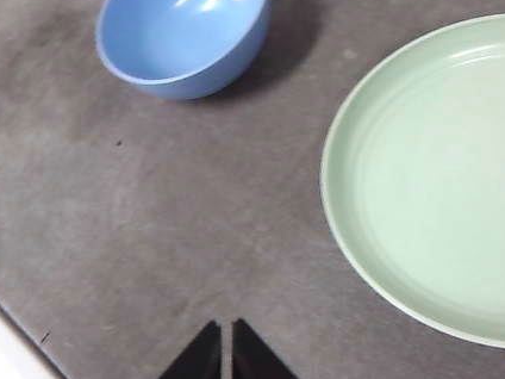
(1) State which way the green plate seen at (459, 169) must move sideways for it to be horizontally centred in the photo.
1. left
2. right
Solution: 1
(2) Seen from the wrist camera, is moving the blue bowl seen at (184, 20) toward the green plate seen at (459, 169) a move to the right or to the left?
1. right
2. left
Solution: 1
(3) Direction in the image for moving the green plate seen at (459, 169) to the blue bowl seen at (184, 20)? Select up or down.
1. up
2. down
Solution: 1
